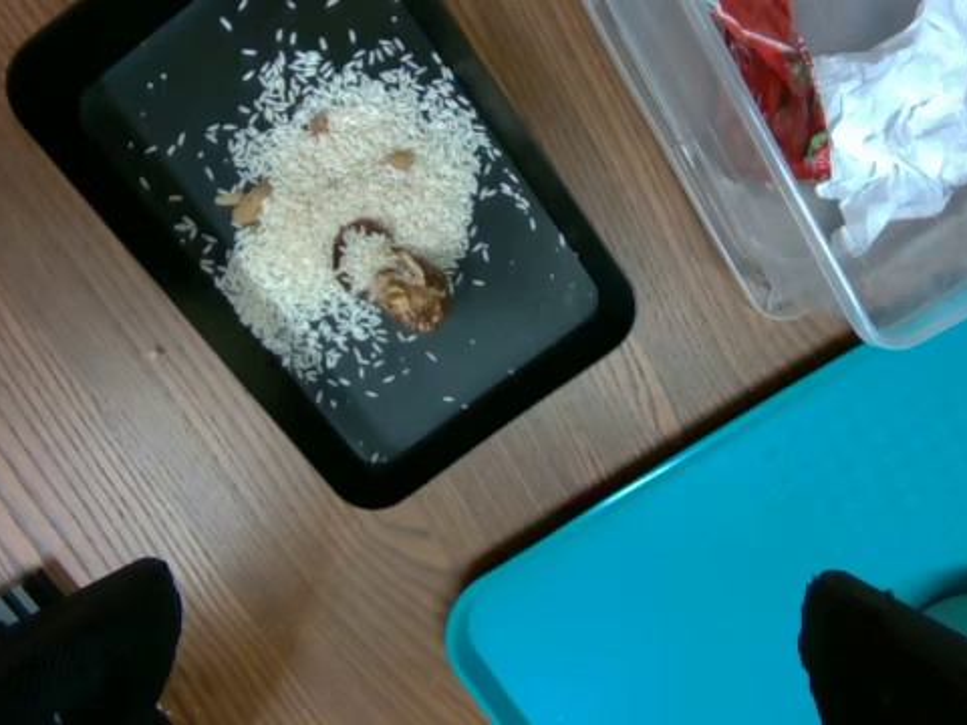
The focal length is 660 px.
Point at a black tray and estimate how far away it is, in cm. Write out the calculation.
Pixel: (125, 77)
Edges: (183, 311), (479, 61)
Apparent span = sqrt((479 - 183)**2 + (311 - 61)**2) = 387 px
True span ~ 19.9 cm
Distance from the camera = focal length * true span / apparent span = 660 * 19.9 / 387 = 33.9 cm
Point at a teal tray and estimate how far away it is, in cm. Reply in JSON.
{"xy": [923, 472], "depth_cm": 40.6}
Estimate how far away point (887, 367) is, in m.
0.388
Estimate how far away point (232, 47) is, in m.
0.322
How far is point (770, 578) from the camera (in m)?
0.413
